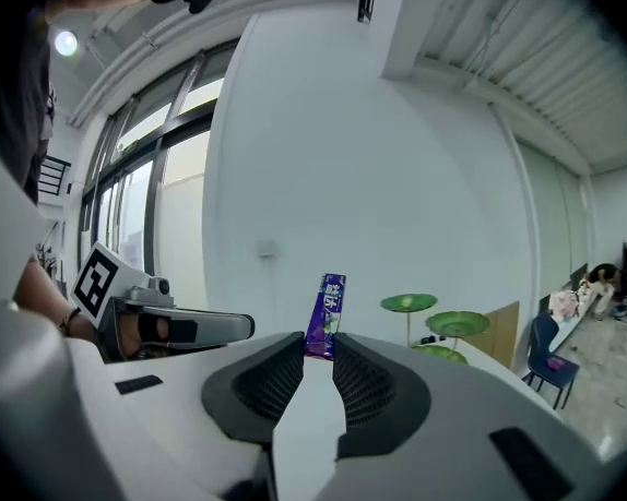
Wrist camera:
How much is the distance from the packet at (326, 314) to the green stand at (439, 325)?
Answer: 52.7 centimeters
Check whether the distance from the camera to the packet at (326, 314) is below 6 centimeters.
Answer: No
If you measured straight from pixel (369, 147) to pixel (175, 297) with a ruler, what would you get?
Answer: 190.6 centimeters
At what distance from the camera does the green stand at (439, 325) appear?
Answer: 41.7 centimeters
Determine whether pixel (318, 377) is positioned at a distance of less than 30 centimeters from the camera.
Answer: No
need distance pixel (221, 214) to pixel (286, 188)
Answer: 39.2 centimeters
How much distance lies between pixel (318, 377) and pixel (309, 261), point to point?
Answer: 50.5 centimeters
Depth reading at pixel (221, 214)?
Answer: 84.6 centimeters
